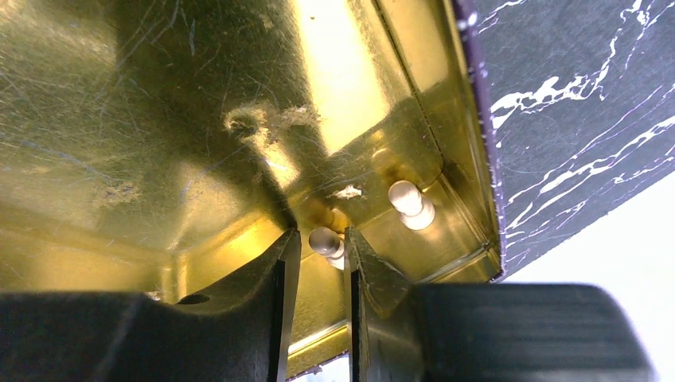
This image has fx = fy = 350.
The distance from the camera to pixel (318, 152) is 11.8 cm.
Measured in 3D, the distance from pixel (34, 260) to pixel (388, 188) is 12.9 cm.
The nearer to the camera, of pixel (34, 260) and pixel (37, 164), is pixel (37, 164).
The image puts pixel (271, 208) at a depth of 13.5 cm.
The depth of pixel (232, 126) is 9.8 cm.
Seen from the camera, pixel (388, 188) lies at a depth of 14.9 cm.
